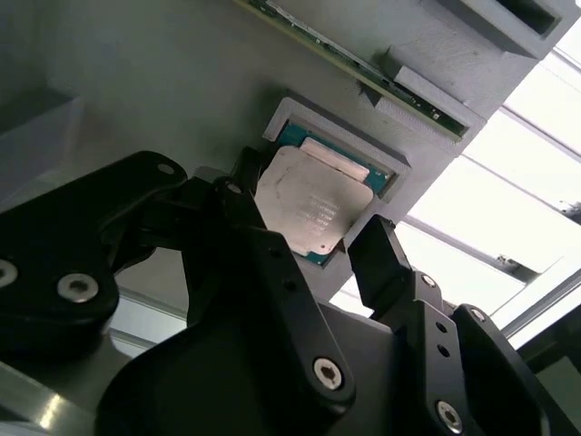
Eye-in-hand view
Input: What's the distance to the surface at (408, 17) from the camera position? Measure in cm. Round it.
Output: Roughly 12 cm
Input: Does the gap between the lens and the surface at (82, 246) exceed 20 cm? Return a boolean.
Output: False
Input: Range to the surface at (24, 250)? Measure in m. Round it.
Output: Roughly 0.06 m
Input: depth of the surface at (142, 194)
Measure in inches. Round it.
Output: Roughly 4 in
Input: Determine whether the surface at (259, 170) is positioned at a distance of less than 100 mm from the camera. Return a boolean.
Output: False
